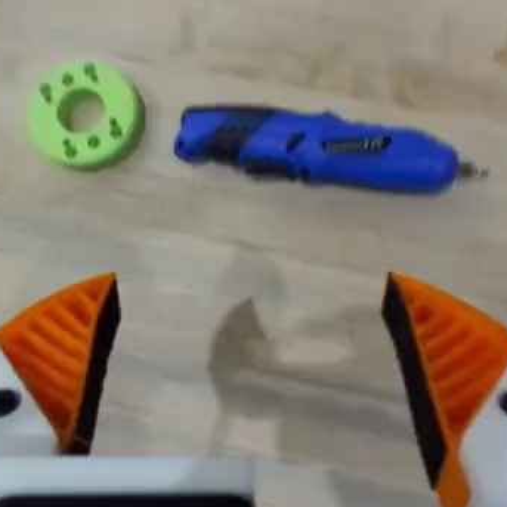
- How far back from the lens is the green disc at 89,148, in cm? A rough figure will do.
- Roughly 42 cm
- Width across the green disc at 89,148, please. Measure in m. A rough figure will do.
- Roughly 0.09 m
